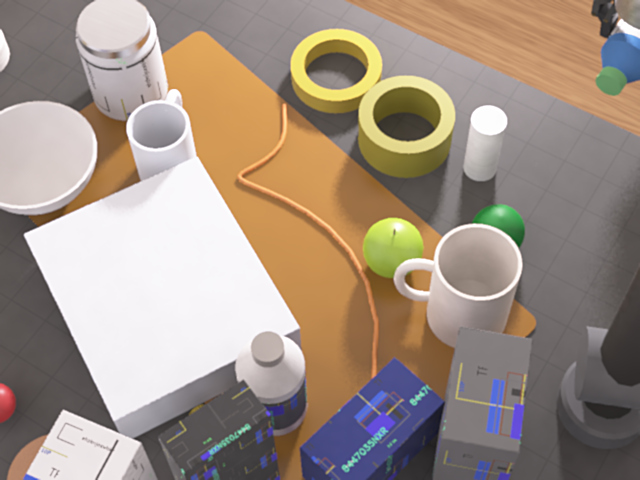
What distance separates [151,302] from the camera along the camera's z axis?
1103 mm

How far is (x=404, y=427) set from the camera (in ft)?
3.314

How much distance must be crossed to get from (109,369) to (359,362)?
250 millimetres

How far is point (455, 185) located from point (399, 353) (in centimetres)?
21.6

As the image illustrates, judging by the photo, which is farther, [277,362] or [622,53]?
[622,53]

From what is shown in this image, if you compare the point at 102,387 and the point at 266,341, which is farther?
the point at 102,387

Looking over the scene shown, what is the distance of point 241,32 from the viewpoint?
1357 mm

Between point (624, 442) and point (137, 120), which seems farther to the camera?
point (137, 120)

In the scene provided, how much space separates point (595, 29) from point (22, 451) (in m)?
1.795

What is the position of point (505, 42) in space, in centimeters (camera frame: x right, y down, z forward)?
(41.1, -43.7, 246.9)

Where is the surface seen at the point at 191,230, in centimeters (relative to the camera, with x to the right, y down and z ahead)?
(-13.2, -1.0, 114.5)

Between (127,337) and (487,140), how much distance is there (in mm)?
425

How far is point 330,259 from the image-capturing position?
119.2 centimetres

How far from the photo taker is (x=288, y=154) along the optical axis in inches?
49.68

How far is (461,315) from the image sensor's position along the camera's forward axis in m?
1.074

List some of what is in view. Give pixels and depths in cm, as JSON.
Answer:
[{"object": "box", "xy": [375, 429], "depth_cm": 100.9}]

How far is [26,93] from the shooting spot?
4.314ft

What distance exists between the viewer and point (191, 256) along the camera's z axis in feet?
3.704
